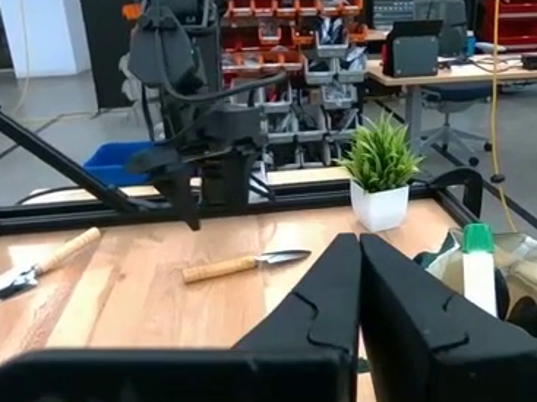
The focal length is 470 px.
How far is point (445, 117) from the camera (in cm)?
380.7
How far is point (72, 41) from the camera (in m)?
5.23
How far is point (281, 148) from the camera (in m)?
2.46
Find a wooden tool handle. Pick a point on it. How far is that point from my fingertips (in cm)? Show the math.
Where the fingertips would meet: at (353, 250), depth ~ 10.9 cm
Wooden tool handle: at (76, 243), depth ~ 67.5 cm
Ahead = object depth - fingertip depth = 67.5 - 10.9 = 56.6 cm
Right of the fingertips ~ -34.3 cm
Down from the fingertips ~ 8.7 cm
Distance = sqrt(ahead**2 + right**2 + down**2) = sqrt(56.6**2 + (-34.3)**2 + 8.7**2) = 66.8 cm
